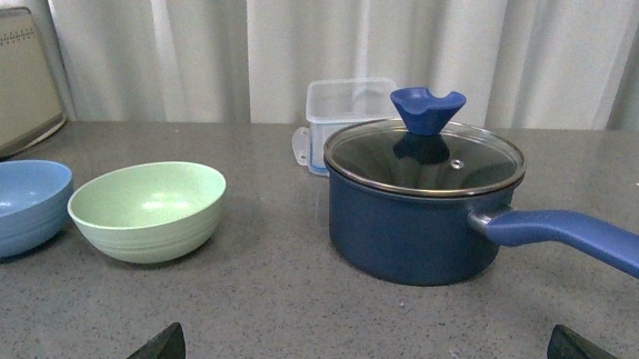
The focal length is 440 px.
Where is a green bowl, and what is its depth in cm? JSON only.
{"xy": [141, 213], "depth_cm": 43.9}
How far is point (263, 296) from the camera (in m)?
0.349
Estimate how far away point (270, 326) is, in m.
0.320
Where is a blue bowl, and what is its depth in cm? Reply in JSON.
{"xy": [16, 198], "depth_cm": 46.3}
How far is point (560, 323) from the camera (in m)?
0.320
